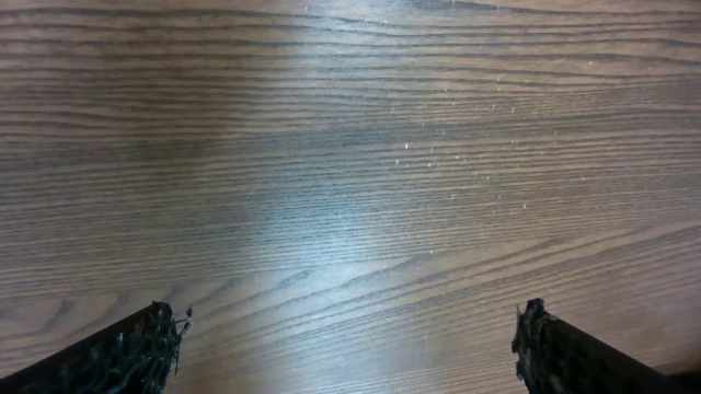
Q: Which is nearer to the camera, would you say: the surface at column 497, row 267 or the surface at column 226, row 69? Reply in plain English.
A: That's the surface at column 226, row 69.
Q: Estimate the distance from the camera to the surface at column 456, row 336. Reply in plain English.
A: Roughly 287 mm from the viewpoint.
Q: From this vantage point, how far off is the surface at column 52, row 359? Reply in plain English.
A: It's about 64 mm away.
